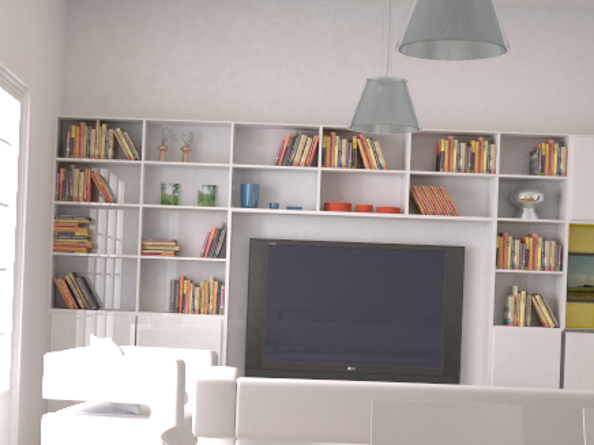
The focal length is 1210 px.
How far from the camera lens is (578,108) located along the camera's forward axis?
962 cm

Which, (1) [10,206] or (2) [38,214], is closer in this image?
(1) [10,206]

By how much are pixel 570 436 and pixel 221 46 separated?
16.9 feet

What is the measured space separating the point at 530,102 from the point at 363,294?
2011 millimetres

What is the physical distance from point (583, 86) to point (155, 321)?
12.5 ft

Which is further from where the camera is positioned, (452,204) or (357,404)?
(452,204)

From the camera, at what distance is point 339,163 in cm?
921

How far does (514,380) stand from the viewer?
9.11 meters

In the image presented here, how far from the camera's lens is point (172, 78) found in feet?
31.2

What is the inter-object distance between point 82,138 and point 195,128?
88 centimetres

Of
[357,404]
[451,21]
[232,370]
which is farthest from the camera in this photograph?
[232,370]

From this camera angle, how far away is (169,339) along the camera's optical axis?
903cm

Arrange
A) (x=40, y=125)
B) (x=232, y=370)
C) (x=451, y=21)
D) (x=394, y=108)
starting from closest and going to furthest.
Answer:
(x=451, y=21) < (x=232, y=370) < (x=394, y=108) < (x=40, y=125)

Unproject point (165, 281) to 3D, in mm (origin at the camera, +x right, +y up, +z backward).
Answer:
(-1024, -456, -9347)

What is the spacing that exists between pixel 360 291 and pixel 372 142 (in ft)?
3.77

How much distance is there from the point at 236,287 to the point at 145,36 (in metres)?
2.11

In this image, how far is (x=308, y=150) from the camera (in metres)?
9.19

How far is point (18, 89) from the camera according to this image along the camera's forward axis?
7643 mm

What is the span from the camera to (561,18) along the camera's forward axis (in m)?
9.64

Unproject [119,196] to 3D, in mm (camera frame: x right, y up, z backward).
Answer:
(-1385, 201, -9365)

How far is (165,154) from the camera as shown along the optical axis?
30.8ft

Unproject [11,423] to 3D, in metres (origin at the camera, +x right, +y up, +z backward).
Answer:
(-1.85, -1.31, -7.71)

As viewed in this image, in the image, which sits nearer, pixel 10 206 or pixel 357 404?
pixel 357 404
